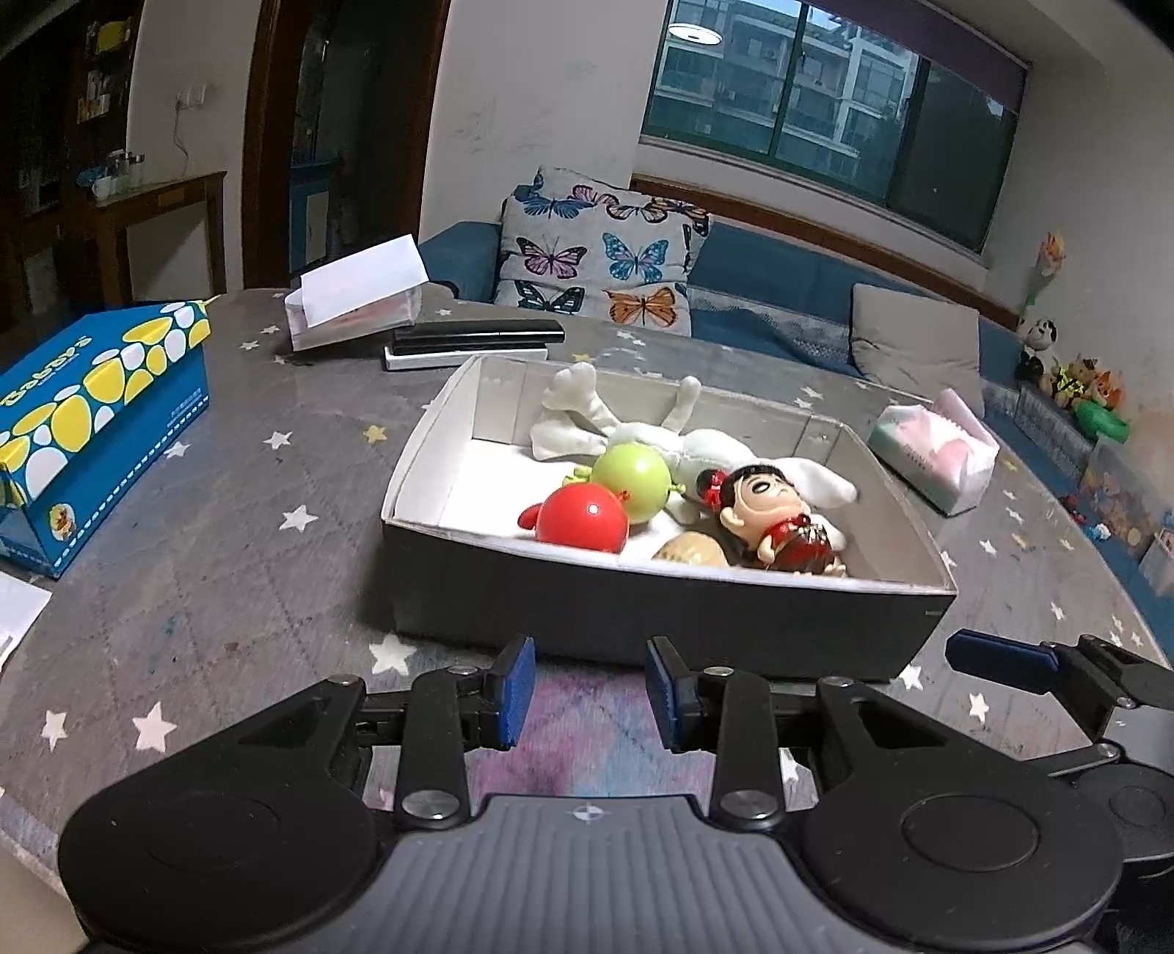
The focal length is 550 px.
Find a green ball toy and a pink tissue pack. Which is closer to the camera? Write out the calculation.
Green ball toy: pixel (633, 472), depth: about 31.9 cm
Pink tissue pack: pixel (939, 448), depth: about 44.2 cm
Comparison: 31.9 < 44.2
Closer: green ball toy
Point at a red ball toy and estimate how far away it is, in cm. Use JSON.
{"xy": [580, 514], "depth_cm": 27.7}
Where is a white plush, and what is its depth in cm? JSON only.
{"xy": [572, 398], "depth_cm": 36.3}
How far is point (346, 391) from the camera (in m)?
0.430
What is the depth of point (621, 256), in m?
1.555
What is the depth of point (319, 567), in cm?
27.8
